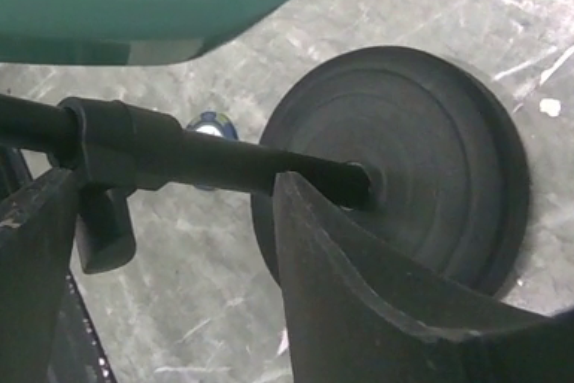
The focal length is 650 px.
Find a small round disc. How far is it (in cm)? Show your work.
Position in the image: (388, 112)
Endpoints: (303, 79), (527, 220)
Size in pixels = sqrt((527 - 303)^2 + (220 - 79)^2) = 265 px
Actual size ≈ 10.8 cm
Depth = focal length * actual size / size in pixels = 650 * 10.8 / 265 = 26.5 cm
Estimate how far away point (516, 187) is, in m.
0.220
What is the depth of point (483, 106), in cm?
23.2
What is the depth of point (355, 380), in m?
0.067
